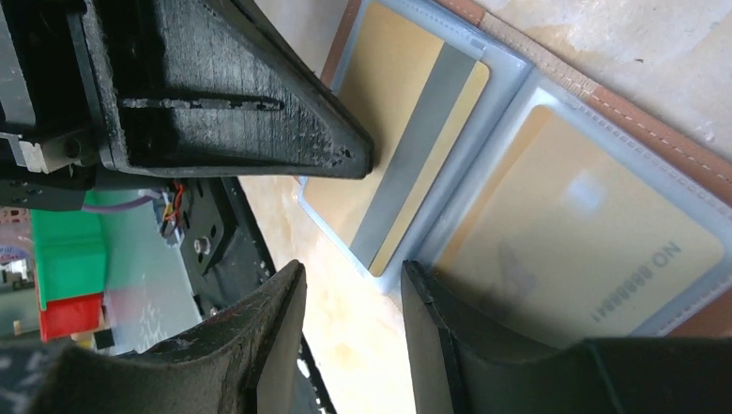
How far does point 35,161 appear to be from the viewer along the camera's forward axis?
0.372 ft

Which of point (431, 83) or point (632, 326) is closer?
point (632, 326)

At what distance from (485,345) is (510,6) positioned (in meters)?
0.096

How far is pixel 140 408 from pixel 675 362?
0.167 feet

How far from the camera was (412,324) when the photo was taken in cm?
12.0

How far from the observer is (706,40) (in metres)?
0.086

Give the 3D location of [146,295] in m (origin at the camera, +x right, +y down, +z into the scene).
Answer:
(-0.242, 0.097, 0.444)

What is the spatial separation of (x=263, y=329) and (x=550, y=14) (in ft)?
0.355

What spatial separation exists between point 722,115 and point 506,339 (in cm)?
6.6

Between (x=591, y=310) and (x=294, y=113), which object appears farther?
(x=294, y=113)

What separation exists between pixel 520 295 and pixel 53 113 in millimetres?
147

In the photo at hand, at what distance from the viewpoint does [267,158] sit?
0.142 m

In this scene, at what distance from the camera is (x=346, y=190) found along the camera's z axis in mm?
164

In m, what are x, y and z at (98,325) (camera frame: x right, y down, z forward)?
(-0.458, 0.202, 0.684)

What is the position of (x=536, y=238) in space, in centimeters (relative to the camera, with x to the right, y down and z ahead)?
(4.7, 0.9, 11.2)

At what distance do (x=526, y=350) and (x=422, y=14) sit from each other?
102 mm

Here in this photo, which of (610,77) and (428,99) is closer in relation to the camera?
(610,77)

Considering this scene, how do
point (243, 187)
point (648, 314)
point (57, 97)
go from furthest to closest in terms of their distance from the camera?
point (243, 187) > point (57, 97) > point (648, 314)

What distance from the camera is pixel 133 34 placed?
12.2 cm

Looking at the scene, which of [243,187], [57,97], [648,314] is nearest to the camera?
[648,314]

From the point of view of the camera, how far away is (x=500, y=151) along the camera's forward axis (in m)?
0.118

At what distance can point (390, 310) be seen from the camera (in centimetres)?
16.6

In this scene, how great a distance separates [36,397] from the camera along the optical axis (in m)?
0.030
